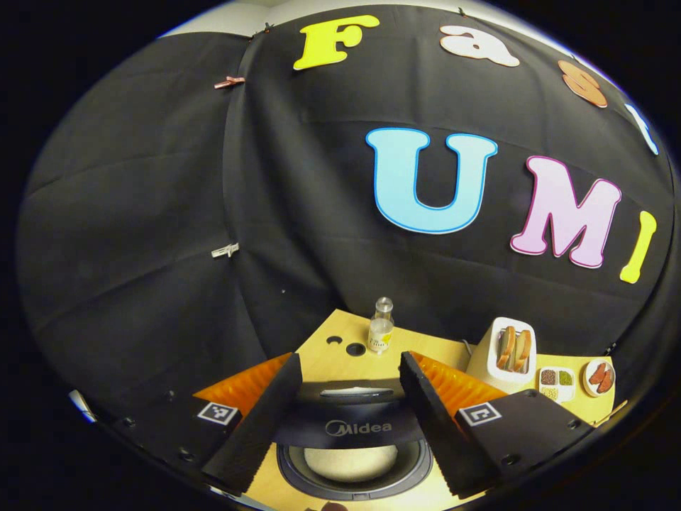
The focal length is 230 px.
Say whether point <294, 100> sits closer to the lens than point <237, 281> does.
yes

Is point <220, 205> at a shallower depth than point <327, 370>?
no

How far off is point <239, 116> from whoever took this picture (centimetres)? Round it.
Relative to the camera, point <239, 116> sits at a depth of 58 centimetres.

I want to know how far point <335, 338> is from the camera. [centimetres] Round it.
Relative to the camera, point <335, 338> sits at a depth of 64 centimetres.

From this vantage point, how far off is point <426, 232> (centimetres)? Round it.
The distance between the lens and point <426, 232> is 56 centimetres.

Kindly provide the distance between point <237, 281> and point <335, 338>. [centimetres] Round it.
The direct distance between point <237, 281> and point <335, 338> works out to 46 centimetres.

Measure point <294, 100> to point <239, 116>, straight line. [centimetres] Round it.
A straight line from point <294, 100> to point <239, 116> would be 21 centimetres long.

